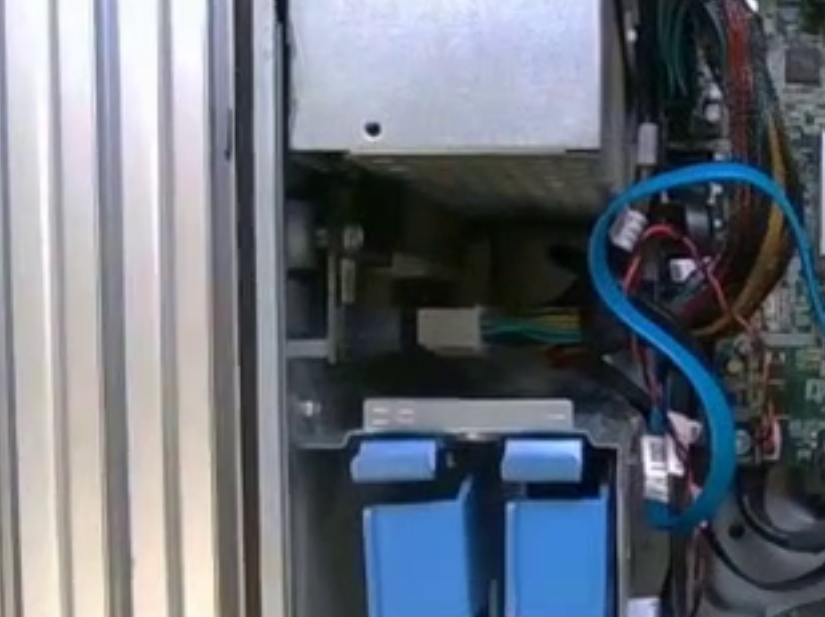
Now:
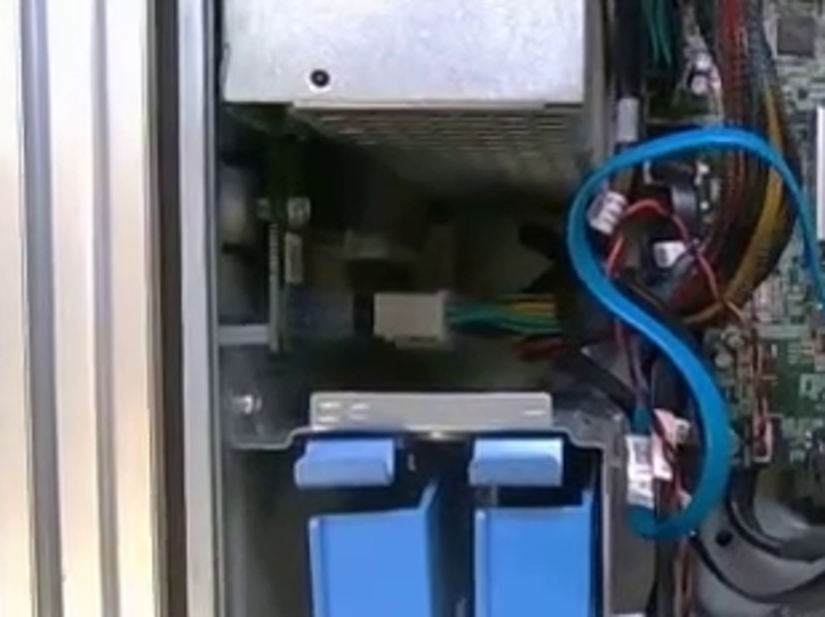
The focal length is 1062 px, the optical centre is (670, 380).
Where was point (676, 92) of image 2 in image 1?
[692, 118]
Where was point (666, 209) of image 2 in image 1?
[678, 232]
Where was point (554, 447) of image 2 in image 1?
[574, 447]
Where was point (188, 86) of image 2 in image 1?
[261, 138]
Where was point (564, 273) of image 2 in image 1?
[587, 290]
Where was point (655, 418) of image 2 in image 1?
[668, 420]
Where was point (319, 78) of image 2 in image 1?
[372, 129]
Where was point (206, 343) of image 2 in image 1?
[276, 356]
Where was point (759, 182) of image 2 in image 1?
[763, 209]
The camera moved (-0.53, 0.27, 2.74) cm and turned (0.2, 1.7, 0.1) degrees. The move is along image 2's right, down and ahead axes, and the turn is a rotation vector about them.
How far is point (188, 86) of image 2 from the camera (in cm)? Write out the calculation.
Match in image 1: (261, 138)
Lens distortion: small
With the camera's turn undone = (261, 138) rotated by (-0.2, -1.7, -0.1) degrees = (224, 140)
Disparity in y = 140 − 86 = 54 px
Pixels from centre = 140 − 380 = -240 px
Depth = (focal length × move down − pixels from centre × move ahead) / disparity = (1062 × 0.27 − (-240) × 2.74) / 54 = (286.74 − (-657.6)) / 54 = 944.34 / 54 = 17.5 cm
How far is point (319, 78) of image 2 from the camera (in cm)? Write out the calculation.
Match in image 1: (372, 129)
Lens distortion: small
With the camera's turn undone = (372, 129) rotated by (-0.2, -1.7, -0.1) degrees = (338, 131)
Disparity in y = 131 − 78 = 53 px
Pixels from centre = 131 − 380 = -249 px
Depth = (focal length × move down − pixels from centre × move ahead) / disparity = (1062 × 0.27 − (-249) × 2.74) / 53 = (286.74 − (-682.26)) / 53 = 969 / 53 = 18.3 cm
